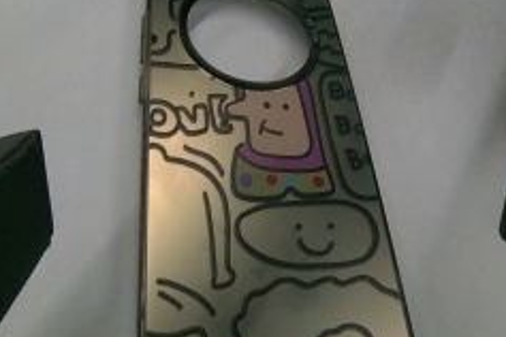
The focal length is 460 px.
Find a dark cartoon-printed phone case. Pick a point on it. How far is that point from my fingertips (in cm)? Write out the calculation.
Where the fingertips would meet: at (268, 167), depth ≈ 11.2 cm
Dark cartoon-printed phone case: at (274, 316), depth ≈ 12.7 cm
Ahead = object depth − fingertip depth = 12.7 − 11.2 = 1.5 cm
Right of the fingertips ≈ 0.3 cm
Down from the fingertips ≈ 4.2 cm
Straight-line distance = √(ahead² + right² + down²) = √(1.5² + 0.3² + 4.2²) = 4.5 cm
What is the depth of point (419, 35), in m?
0.219
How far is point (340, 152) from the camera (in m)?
0.160
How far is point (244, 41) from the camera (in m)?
0.193
